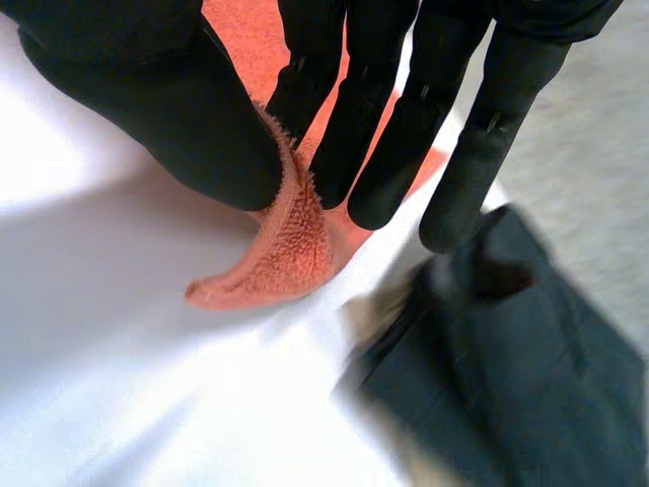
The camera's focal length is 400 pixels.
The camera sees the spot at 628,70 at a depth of 47.1 cm.
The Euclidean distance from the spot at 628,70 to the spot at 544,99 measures 9.0 cm.
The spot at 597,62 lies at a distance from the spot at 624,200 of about 18.2 cm.
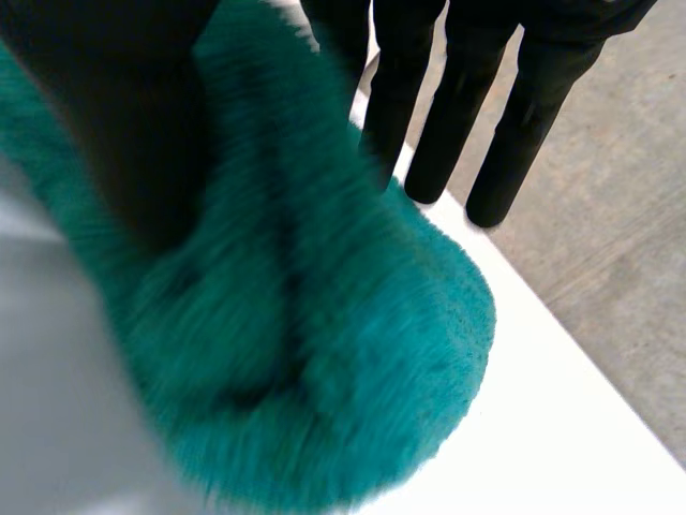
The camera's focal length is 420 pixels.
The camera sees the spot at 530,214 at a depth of 64.7 cm.
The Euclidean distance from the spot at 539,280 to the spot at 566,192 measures 13.5 cm.
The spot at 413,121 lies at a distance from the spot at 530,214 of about 28.1 cm.
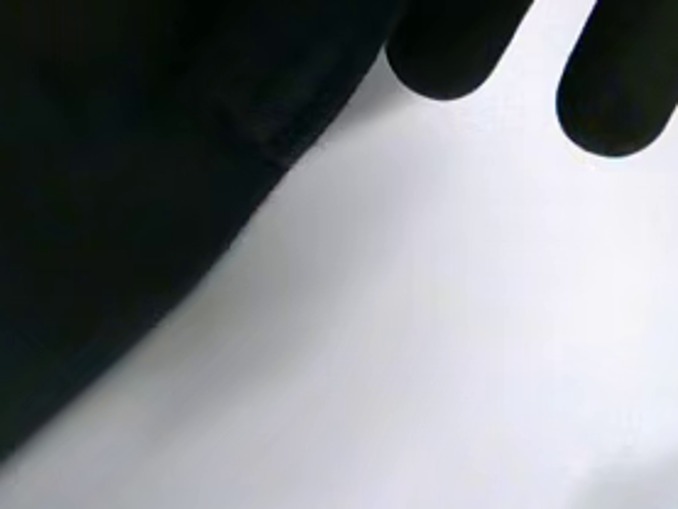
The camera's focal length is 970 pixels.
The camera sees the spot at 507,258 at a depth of 34.0 cm.
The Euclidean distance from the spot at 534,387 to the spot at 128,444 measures 14.6 cm.
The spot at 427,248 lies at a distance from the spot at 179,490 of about 11.7 cm.
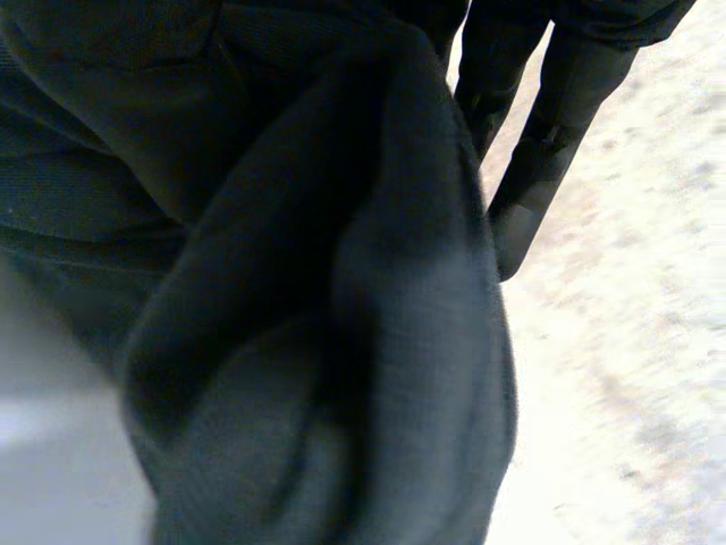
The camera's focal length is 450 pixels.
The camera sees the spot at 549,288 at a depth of 55.7 cm.
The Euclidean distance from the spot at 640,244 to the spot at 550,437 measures 25.5 cm.
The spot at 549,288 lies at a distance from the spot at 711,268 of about 17.2 cm.
